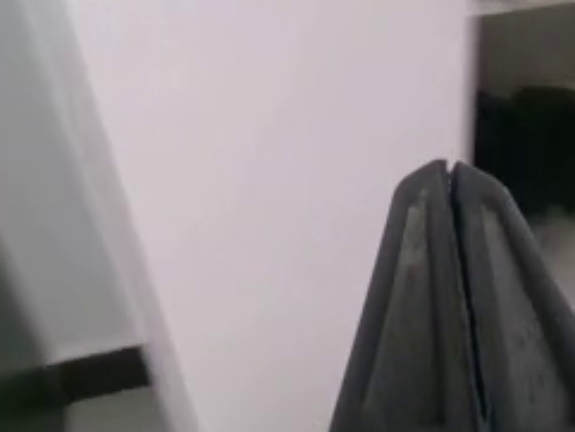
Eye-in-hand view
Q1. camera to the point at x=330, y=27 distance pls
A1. 365 mm from the camera.

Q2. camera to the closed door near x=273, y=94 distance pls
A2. 383 mm from the camera.

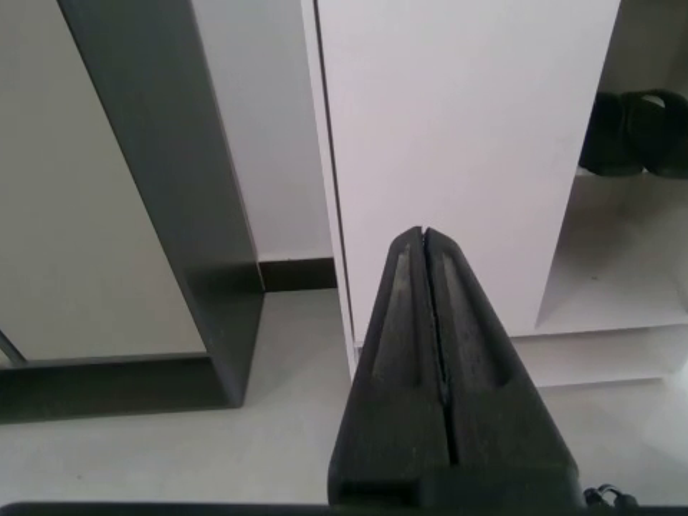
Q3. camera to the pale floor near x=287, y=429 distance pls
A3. 527 mm from the camera.

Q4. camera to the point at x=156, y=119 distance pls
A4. 389 mm from the camera.

